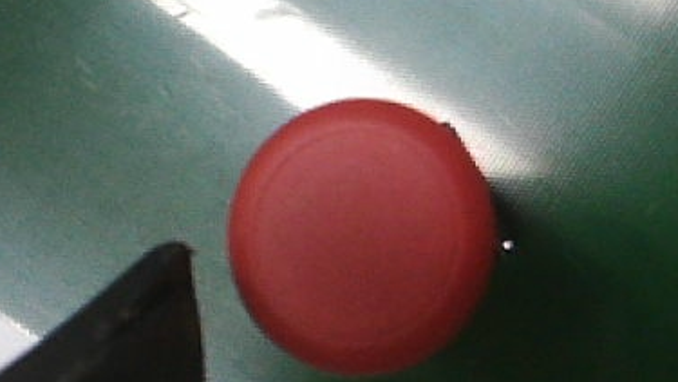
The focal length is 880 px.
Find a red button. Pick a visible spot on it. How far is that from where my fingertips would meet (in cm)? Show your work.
Where the fingertips would meet: pixel (457, 303), depth: about 11.7 cm
Red button: pixel (360, 216), depth: about 11.7 cm
Forward = object depth - fingertip depth = 11.7 - 11.7 = 0.0 cm
Right of the fingertips: about -1.3 cm
Down from the fingertips: about -1.1 cm
Distance = sqrt(forward^2 + right^2 + down^2) = sqrt(0.0^2 + (-1.3)^2 + (-1.1)^2) = 1.7 cm
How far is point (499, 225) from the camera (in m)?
0.19
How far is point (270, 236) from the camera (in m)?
0.12
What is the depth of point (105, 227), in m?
0.20
